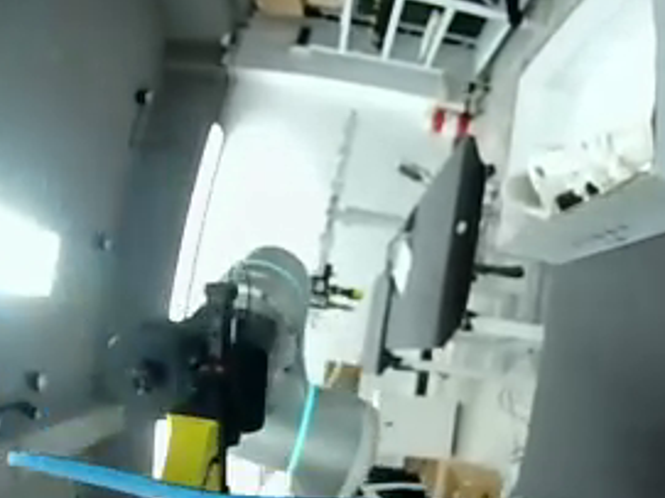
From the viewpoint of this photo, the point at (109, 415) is 4.28 m away.
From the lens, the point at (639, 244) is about 0.50 m away.
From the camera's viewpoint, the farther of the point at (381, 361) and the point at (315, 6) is the point at (315, 6).
